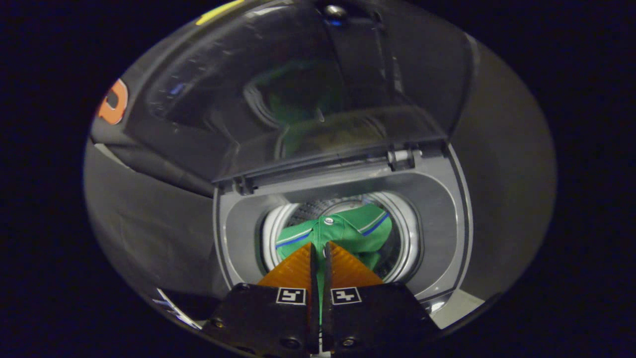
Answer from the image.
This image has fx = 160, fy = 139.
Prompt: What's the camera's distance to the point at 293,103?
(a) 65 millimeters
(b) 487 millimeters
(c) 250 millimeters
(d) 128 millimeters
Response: d

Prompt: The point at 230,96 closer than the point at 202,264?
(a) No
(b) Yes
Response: b

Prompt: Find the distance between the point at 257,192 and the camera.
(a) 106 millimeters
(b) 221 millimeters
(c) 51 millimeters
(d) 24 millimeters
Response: b

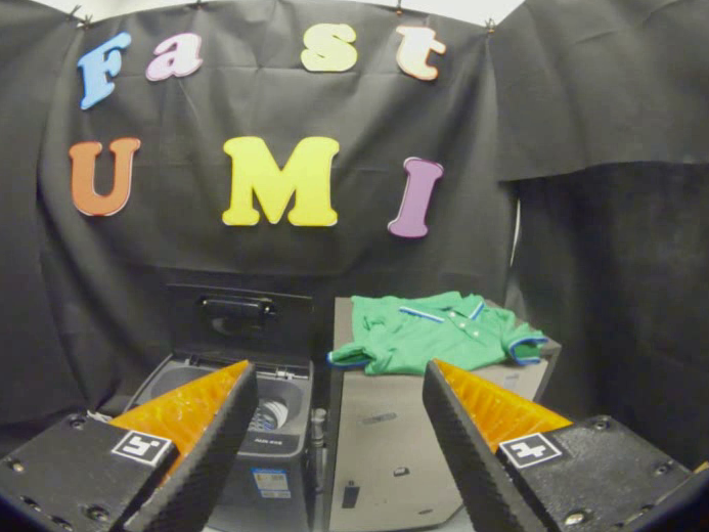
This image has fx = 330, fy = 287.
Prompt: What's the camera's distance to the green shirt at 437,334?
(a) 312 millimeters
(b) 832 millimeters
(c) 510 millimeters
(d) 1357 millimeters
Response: c

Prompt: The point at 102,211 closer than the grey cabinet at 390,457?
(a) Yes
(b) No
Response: b

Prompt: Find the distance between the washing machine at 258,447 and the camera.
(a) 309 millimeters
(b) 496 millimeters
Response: b

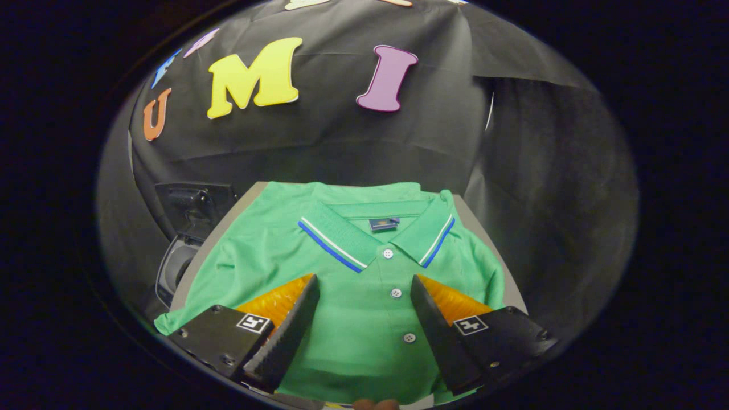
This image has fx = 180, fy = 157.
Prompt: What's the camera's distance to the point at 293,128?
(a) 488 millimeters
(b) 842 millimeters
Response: a

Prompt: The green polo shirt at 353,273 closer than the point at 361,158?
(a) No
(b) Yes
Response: b

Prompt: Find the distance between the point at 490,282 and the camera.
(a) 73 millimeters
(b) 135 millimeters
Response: b

